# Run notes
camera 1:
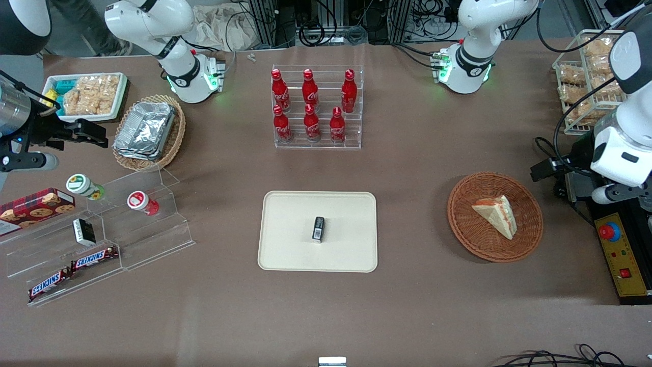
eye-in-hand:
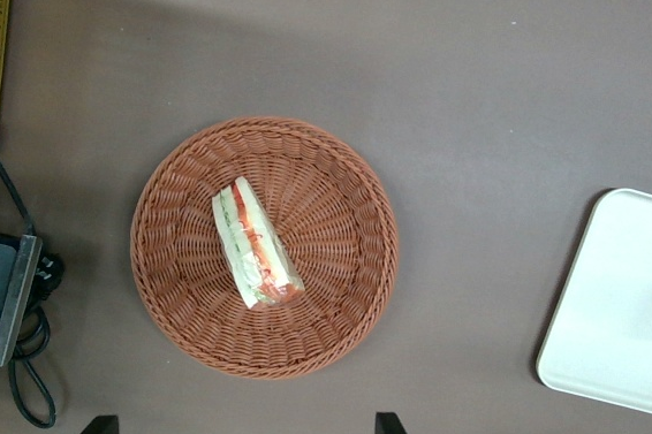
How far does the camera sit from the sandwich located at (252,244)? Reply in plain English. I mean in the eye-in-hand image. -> Approximately 44.3 cm.
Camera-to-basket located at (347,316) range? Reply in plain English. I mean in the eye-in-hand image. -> Looks like 52.3 cm.
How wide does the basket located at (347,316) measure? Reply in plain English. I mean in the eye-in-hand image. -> Maybe 29.0 cm.
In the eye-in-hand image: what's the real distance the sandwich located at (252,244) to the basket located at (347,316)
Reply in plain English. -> 15.3 cm or so.
